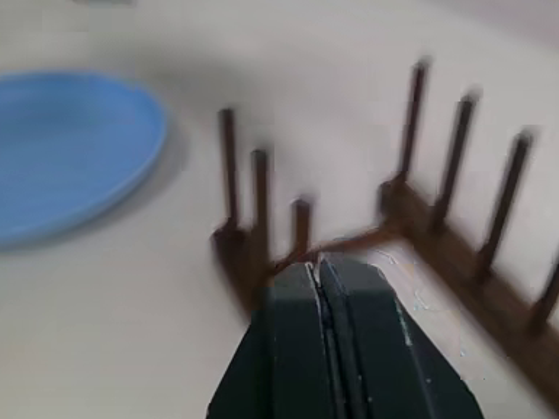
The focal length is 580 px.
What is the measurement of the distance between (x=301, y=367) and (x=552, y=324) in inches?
9.51

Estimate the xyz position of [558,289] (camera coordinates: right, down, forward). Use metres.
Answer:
(0.115, 0.033, 0.236)

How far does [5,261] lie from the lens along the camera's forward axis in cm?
30.5

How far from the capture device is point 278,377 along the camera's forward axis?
0.214ft

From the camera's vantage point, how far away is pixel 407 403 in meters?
0.063

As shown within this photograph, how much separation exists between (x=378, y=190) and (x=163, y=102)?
187 millimetres

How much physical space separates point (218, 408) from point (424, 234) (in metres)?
0.245

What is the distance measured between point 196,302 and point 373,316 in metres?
0.220

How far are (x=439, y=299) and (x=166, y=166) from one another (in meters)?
0.187

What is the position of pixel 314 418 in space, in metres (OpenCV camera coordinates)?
(0.004, 0.023, 0.061)

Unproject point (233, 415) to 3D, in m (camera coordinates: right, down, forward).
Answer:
(-0.005, 0.024, 0.064)

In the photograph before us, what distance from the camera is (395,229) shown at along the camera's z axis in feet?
1.020

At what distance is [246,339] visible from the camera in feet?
0.247

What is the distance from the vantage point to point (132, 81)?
1.483ft

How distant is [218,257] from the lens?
296 mm

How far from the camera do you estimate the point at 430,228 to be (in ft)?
0.983

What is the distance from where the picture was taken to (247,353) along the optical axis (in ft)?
0.240

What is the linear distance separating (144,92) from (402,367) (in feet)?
1.196
